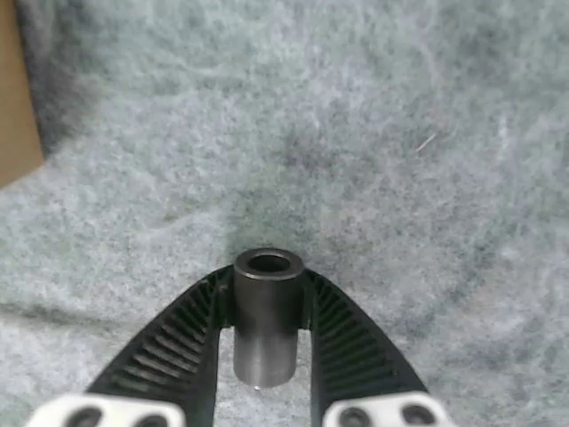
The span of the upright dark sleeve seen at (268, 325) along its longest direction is 3.9 cm.
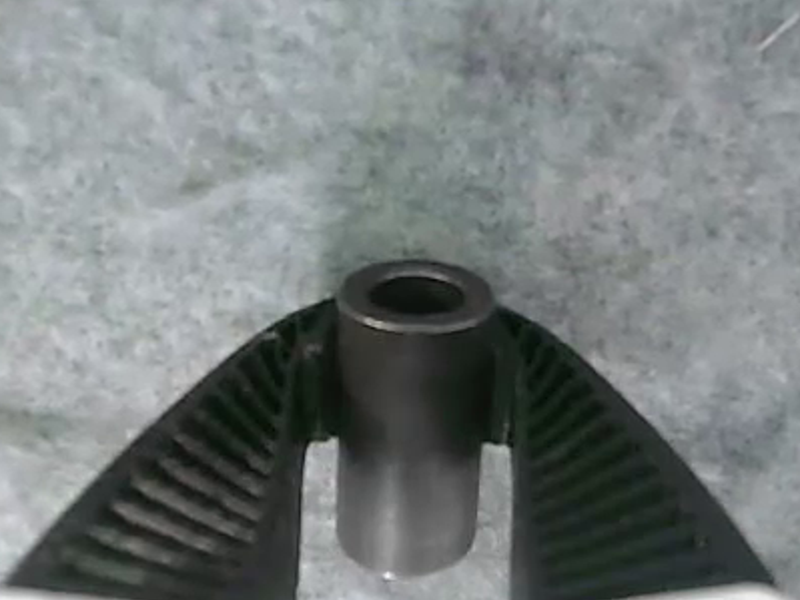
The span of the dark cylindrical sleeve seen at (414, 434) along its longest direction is 3.9 cm.
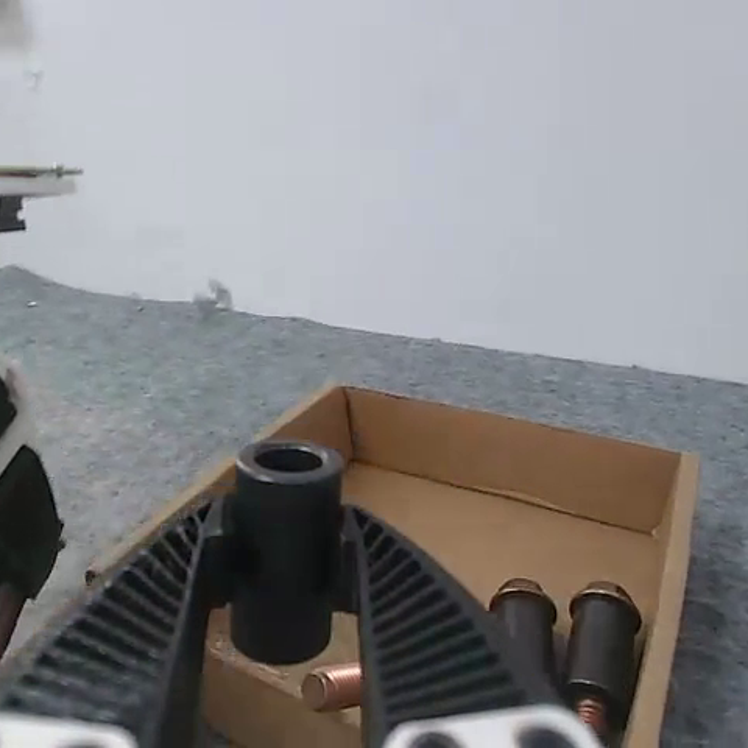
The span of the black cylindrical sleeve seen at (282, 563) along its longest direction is 3.5 cm.
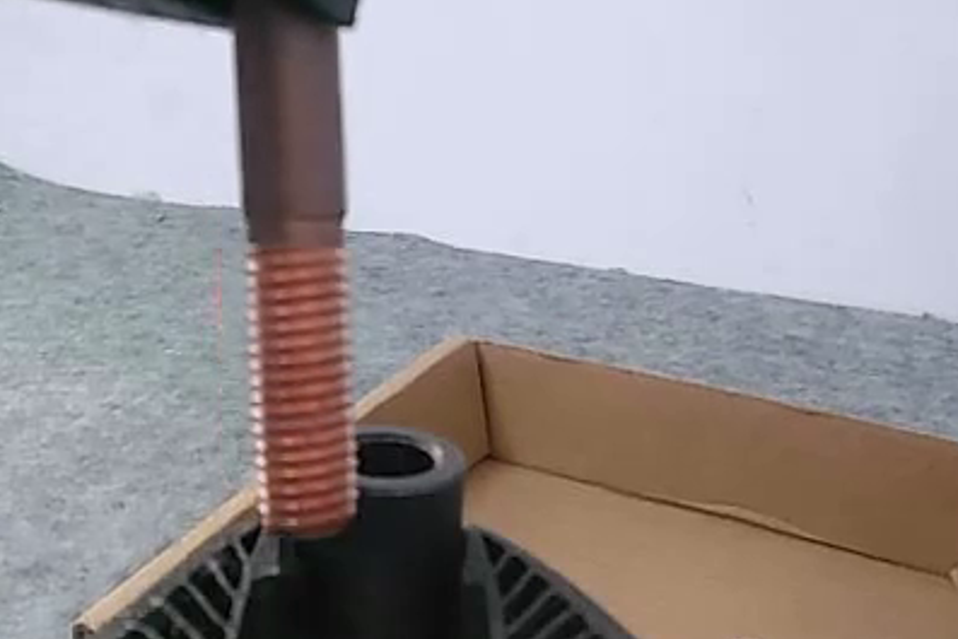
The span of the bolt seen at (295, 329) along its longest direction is 4.7 cm.
